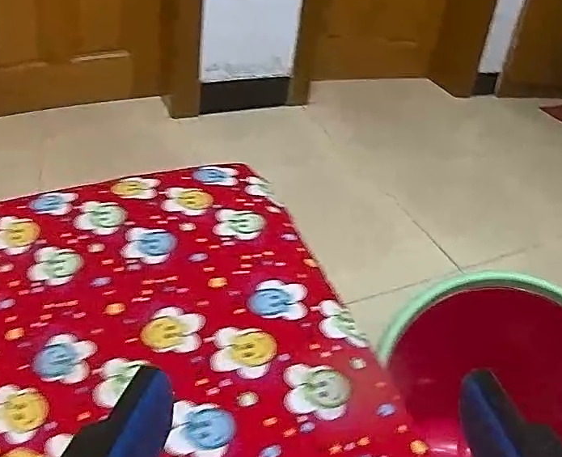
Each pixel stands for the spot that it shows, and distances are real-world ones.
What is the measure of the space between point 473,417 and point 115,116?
180.5 centimetres

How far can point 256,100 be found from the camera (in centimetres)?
183.1

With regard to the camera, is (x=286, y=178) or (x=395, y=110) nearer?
(x=286, y=178)

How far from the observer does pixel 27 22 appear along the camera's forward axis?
58.48 inches

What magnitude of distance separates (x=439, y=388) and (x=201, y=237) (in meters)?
0.287

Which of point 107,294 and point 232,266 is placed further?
point 232,266

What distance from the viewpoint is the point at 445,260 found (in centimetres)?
128.0

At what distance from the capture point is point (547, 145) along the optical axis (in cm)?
195.9

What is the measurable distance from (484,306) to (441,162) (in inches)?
53.81

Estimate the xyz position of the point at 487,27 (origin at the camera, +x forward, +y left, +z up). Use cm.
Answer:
(200.6, -92.4, 92.9)

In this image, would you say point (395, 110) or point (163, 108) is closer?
point (163, 108)

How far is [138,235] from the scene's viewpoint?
1.235ft

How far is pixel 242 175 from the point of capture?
0.454 m

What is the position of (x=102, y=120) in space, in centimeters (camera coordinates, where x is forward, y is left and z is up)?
(168.9, 64.7, 39.1)

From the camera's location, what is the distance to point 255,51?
66.76 inches

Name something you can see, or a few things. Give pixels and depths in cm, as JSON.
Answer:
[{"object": "pale tiled floor", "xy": [489, 162], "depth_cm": 175.5}]

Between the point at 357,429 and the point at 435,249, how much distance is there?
43.81 inches

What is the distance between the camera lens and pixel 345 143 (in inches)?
67.60
